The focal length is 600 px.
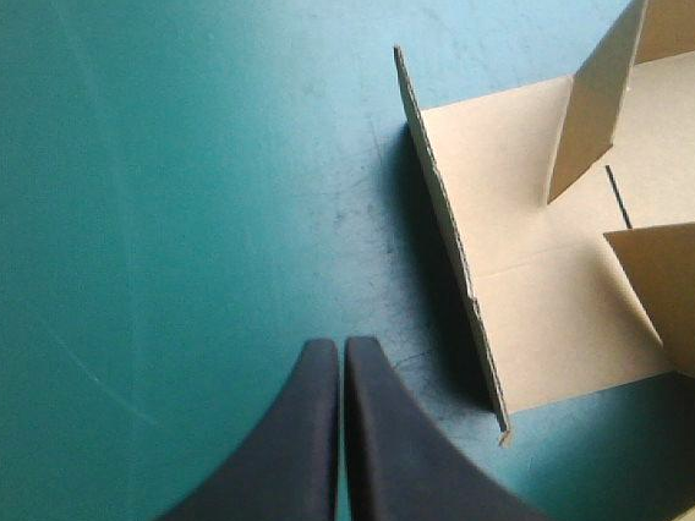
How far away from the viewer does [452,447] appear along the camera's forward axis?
0.08 meters

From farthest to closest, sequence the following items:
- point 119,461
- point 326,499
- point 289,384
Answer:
point 119,461 > point 289,384 > point 326,499

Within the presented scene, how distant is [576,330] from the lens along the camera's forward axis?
0.32m

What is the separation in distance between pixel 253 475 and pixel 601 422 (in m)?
0.29

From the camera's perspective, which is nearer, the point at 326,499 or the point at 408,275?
the point at 326,499

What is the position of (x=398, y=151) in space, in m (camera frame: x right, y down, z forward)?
(0.028, -0.061, 0.331)

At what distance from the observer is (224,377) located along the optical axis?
0.31 metres

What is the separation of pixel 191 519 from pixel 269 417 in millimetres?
25

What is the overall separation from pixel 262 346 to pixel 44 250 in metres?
0.12

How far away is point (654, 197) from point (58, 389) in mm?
328

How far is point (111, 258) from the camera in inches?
12.44

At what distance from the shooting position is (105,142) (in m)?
0.32

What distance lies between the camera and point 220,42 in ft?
1.09

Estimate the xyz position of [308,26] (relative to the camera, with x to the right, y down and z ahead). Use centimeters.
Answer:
(-2.2, -13.3, 33.5)

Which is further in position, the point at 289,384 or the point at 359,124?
the point at 359,124

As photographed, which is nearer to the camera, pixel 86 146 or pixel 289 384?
pixel 289 384

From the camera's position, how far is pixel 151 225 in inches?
12.56

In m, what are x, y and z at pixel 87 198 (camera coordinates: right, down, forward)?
(-0.138, -0.033, 0.318)

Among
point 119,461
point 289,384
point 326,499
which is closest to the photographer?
point 326,499

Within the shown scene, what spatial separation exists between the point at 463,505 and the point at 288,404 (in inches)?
1.29

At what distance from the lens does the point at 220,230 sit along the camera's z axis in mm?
321

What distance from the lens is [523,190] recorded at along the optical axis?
32.9 centimetres

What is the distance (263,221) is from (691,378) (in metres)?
0.23
